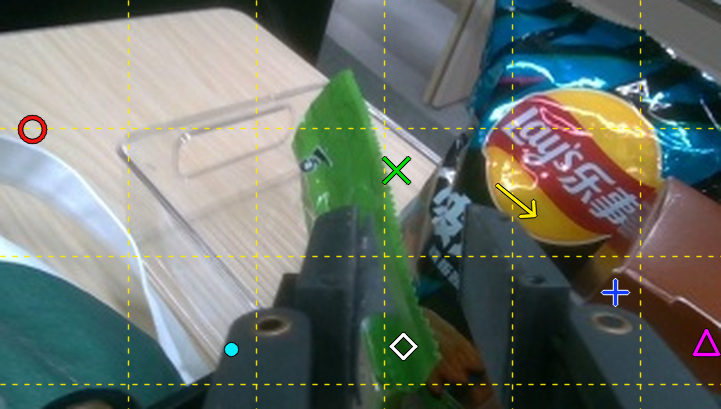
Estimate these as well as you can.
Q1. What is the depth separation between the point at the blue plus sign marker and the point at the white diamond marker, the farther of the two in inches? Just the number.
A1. 0.9

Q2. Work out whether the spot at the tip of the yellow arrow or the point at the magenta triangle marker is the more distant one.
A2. spot at the tip of the yellow arrow

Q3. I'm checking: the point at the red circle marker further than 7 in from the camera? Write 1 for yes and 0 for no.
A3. 1

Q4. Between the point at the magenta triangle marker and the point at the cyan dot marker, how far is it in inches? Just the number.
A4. 3.1

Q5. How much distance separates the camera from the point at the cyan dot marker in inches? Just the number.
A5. 2.6

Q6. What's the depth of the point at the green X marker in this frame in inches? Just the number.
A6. 16.1

